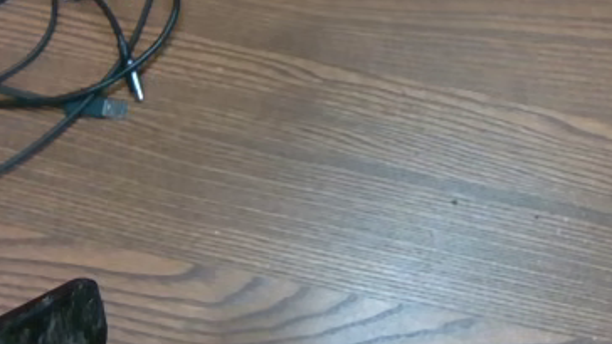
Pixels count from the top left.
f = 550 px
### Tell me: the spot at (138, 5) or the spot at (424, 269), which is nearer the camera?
the spot at (424, 269)

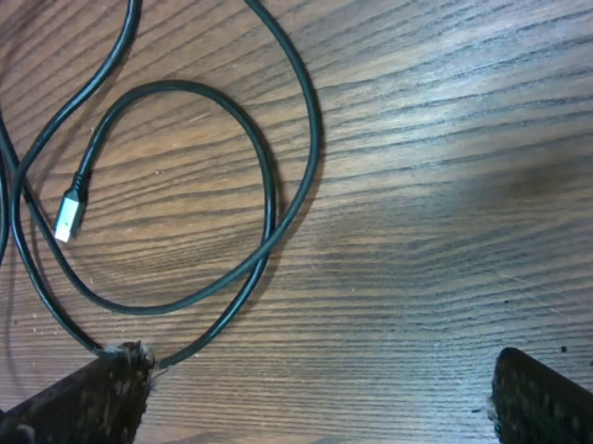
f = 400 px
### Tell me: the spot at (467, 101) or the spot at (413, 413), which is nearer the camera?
the spot at (467, 101)

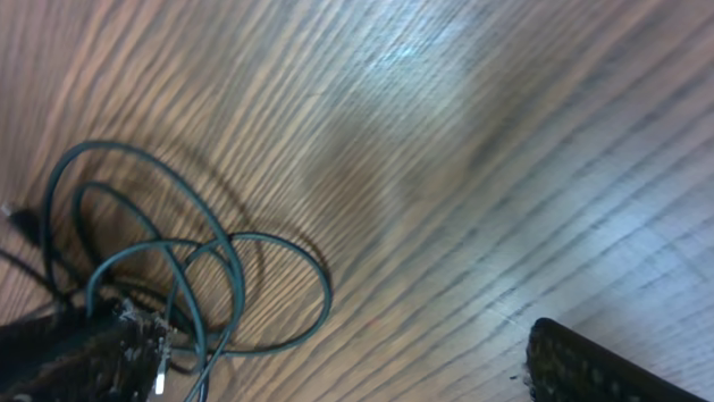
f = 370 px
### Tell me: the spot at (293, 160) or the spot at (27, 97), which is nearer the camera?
the spot at (293, 160)

